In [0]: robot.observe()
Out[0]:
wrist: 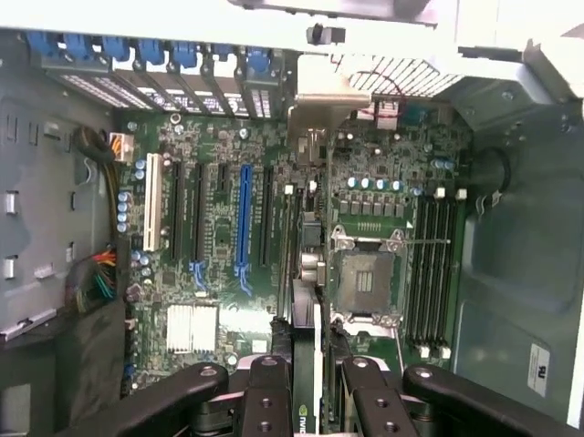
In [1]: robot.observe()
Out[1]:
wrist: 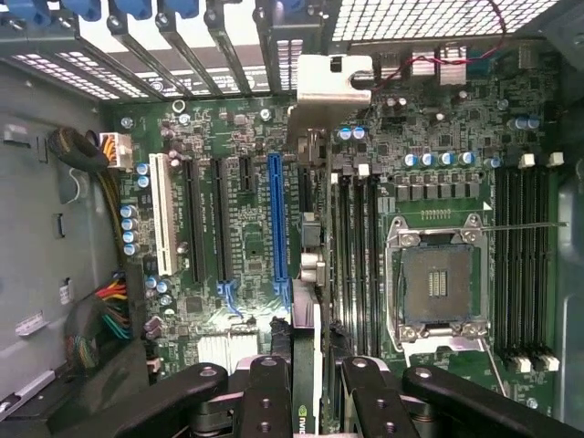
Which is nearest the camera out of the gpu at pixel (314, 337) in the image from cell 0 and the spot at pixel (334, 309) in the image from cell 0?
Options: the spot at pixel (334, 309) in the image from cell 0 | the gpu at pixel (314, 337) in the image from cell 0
the gpu at pixel (314, 337) in the image from cell 0
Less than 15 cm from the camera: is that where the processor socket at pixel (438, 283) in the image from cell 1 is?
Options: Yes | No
No
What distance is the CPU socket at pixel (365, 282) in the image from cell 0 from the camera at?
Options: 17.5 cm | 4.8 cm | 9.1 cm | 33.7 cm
33.7 cm
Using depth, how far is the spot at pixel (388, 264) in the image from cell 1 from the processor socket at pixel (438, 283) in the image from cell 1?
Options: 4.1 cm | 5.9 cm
4.1 cm
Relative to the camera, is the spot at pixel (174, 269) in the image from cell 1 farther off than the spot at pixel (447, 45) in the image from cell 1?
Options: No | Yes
Yes
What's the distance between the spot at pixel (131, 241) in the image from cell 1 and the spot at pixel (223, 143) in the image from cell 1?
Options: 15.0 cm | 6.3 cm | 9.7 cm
9.7 cm
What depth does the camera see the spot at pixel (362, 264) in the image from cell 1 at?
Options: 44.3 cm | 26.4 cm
26.4 cm
